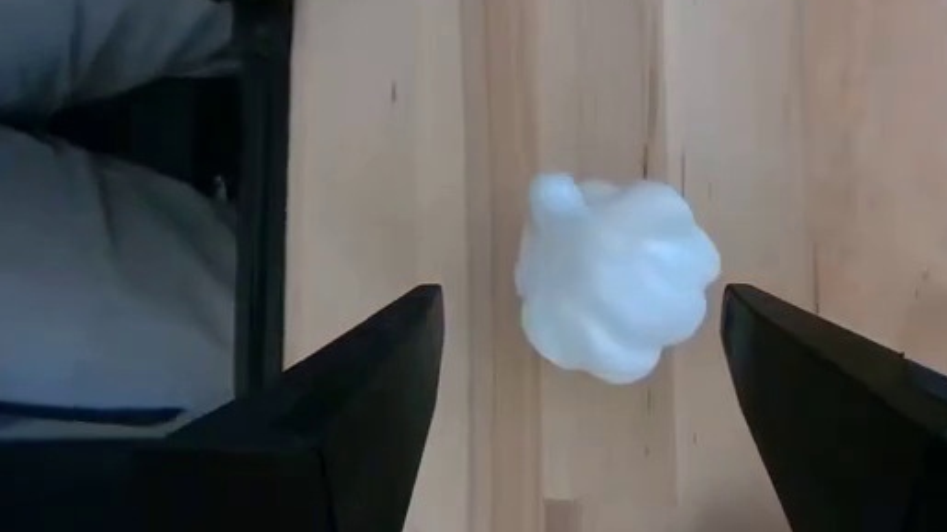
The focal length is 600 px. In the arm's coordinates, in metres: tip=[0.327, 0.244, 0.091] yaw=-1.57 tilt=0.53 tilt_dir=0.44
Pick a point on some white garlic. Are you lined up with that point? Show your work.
White garlic: pixel (613, 278)
Where the gripper would land: (625, 307)
Offset right in the image ≈ -0.003 m
Offset up in the image ≈ 0.007 m
Image right, in the arm's axes = (cos(yaw), sin(yaw)) = (cos(-1.57), sin(-1.57)) = (0.001, -1.000)
Image up, in the arm's axes = (-sin(yaw), cos(yaw)) = (1.000, 0.001)
Move = offset right · image right + offset up · image up = -0.003 · (0.001, -1.000) + 0.007 · (1.000, 0.001) = (0.007, 0.003) m
Goal = tip + move = (0.327, 0.244) + (0.007, 0.003) = (0.334, 0.247) m
Length of the move = √(0.007² + 0.003²) = 0.008 m
Lined up (within 0.02 m)? 0.008 < 0.02, so yes
